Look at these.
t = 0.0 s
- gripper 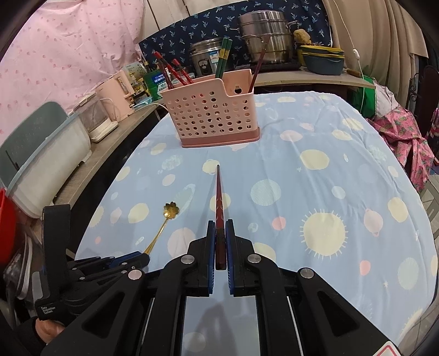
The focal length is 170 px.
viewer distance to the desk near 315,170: 24.7cm.
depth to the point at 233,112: 30.9cm.
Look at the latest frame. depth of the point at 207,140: 36.7cm.
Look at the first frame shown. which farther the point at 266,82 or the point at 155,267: The point at 266,82.
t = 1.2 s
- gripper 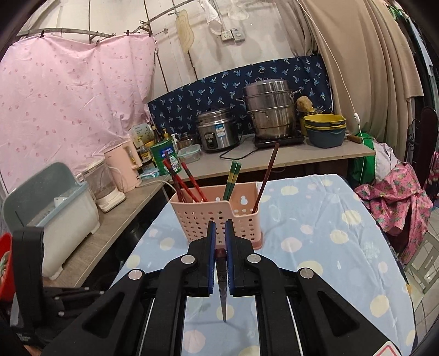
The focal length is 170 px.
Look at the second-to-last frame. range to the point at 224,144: 36.1cm.
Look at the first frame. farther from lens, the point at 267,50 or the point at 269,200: The point at 267,50.
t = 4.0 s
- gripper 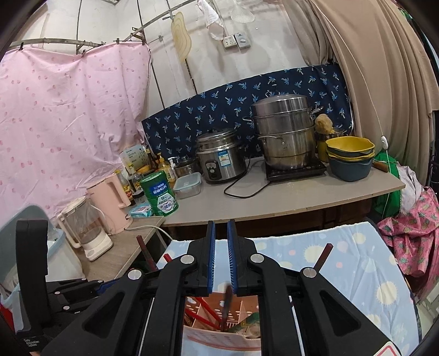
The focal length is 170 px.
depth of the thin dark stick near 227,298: 21.0cm.
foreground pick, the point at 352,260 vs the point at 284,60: The point at 352,260.
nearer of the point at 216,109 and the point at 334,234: The point at 334,234.
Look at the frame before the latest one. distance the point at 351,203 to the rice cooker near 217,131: 81.0cm.
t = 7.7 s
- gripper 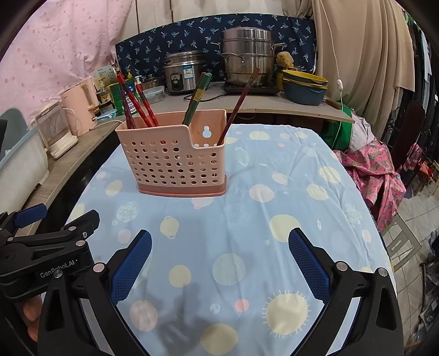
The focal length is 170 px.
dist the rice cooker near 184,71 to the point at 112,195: 76.0cm.
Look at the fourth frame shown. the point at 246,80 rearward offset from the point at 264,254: 48.9cm.
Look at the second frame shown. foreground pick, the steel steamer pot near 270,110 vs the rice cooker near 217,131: The steel steamer pot.
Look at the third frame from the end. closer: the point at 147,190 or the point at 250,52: The point at 147,190.
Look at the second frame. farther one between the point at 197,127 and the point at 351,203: The point at 197,127.
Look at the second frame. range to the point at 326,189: 48.4cm.
